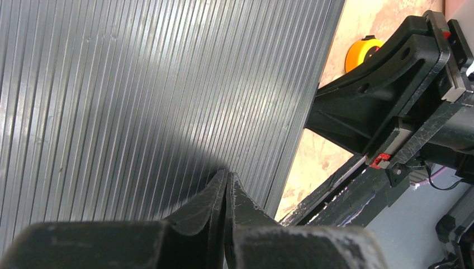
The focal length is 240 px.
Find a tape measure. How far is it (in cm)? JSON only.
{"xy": [364, 47], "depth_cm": 29.3}
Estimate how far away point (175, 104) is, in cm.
12.5
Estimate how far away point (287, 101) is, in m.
0.16
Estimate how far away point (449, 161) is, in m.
0.38
